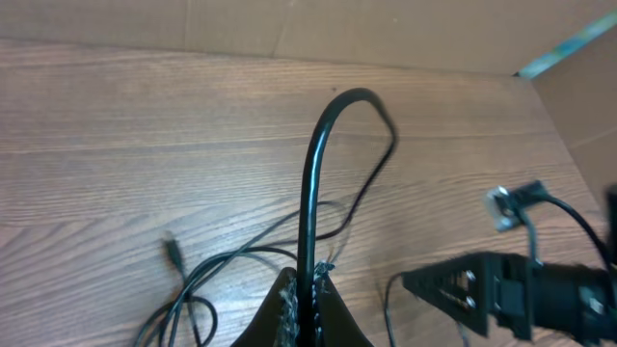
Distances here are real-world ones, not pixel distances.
pixel x=542, y=237 ↔ pixel x=472, y=164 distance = 8.0 inches
pixel x=219, y=280 distance from lens = 15.1 inches
extra camera distance pixel x=516, y=109 compared to pixel x=94, y=327 = 17.8 inches
spatial distance pixel x=418, y=150 to pixel x=219, y=280 = 16.5 inches
camera-to-pixel x=418, y=150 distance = 23.4 inches
pixel x=472, y=164 z distance from camera = 25.0 inches
pixel x=517, y=56 depth value = 28.9 inches
camera-to-pixel x=542, y=237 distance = 24.7 inches
